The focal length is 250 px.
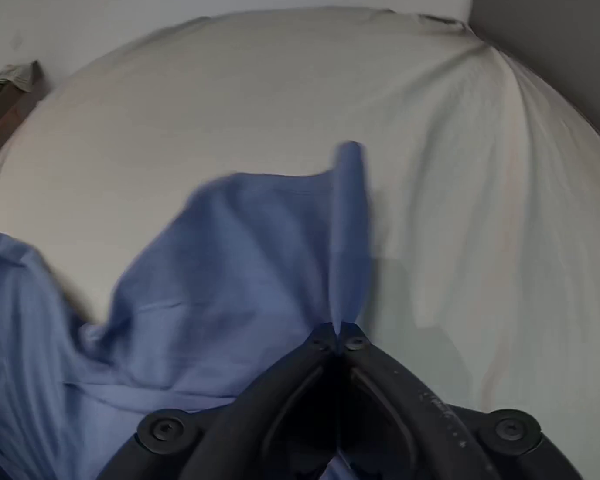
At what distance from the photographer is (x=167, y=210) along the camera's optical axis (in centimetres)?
17.2

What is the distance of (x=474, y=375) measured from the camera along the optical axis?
10.0 cm

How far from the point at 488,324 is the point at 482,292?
0.068 feet

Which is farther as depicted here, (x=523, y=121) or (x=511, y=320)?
(x=523, y=121)

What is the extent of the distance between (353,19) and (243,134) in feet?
1.882

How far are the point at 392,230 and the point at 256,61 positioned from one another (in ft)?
1.080

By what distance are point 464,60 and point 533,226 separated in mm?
409

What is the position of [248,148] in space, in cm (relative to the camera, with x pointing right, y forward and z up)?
(-4.6, 19.9, 7.7)

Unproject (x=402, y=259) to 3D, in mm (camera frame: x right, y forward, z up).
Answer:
(62, 141, -12)

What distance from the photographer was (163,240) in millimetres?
162

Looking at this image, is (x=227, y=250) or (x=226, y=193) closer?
(x=227, y=250)

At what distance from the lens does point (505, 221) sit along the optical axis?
0.144 m

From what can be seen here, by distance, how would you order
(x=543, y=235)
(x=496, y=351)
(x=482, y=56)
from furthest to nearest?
(x=482, y=56), (x=543, y=235), (x=496, y=351)

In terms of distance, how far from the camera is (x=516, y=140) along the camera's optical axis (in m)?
0.192

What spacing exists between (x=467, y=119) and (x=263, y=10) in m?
0.804

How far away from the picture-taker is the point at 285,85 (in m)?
0.254

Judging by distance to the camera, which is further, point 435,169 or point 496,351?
point 435,169

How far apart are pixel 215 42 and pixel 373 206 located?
0.510 metres

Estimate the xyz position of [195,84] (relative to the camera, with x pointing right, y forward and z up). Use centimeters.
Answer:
(-15.4, 28.1, 20.7)

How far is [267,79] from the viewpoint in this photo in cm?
26.7

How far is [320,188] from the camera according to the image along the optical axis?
16.3cm

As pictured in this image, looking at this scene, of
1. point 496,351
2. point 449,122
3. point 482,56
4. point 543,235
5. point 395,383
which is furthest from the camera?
point 482,56

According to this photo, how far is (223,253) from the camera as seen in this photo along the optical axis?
0.486ft
